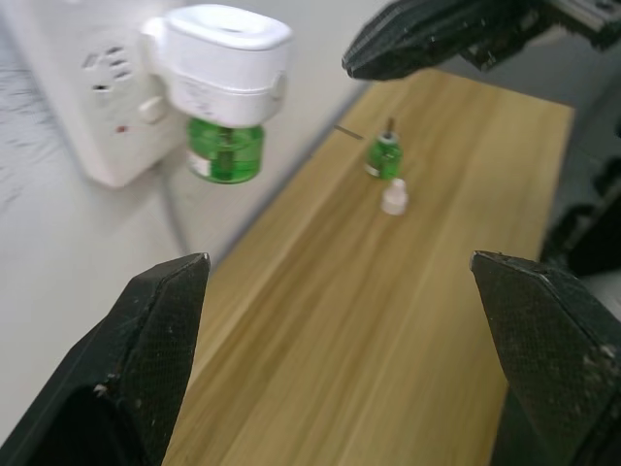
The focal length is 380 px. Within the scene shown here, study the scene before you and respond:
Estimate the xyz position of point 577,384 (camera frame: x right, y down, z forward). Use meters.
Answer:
(0.046, 0.026, 0.064)

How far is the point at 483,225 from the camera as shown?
439 mm

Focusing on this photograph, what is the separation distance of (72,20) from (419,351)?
0.348 meters

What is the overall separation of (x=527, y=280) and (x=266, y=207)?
424mm

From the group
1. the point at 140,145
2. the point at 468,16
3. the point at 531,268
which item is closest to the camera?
the point at 531,268

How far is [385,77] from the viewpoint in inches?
6.78

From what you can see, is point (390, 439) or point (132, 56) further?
point (390, 439)

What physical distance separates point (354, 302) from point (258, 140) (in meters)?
0.233

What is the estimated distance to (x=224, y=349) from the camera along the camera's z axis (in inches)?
14.45

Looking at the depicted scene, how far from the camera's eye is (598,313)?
0.217ft

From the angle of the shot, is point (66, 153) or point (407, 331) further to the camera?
point (407, 331)

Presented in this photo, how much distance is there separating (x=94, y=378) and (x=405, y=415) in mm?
321

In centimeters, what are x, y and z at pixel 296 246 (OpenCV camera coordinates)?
(-1.4, 1.6, 43.8)

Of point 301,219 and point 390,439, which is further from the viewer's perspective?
point 301,219

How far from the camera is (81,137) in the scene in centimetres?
19.0

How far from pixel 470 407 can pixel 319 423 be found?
13.1cm

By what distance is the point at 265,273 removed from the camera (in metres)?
0.418

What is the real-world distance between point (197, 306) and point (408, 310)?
32.4 centimetres

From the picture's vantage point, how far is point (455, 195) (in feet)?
1.539

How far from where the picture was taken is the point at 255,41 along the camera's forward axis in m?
0.160

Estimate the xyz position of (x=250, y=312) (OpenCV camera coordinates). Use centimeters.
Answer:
(-5.9, 8.2, 39.0)

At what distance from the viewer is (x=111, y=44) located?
0.174 meters

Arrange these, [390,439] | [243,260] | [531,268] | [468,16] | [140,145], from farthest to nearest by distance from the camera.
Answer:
1. [243,260]
2. [390,439]
3. [140,145]
4. [468,16]
5. [531,268]
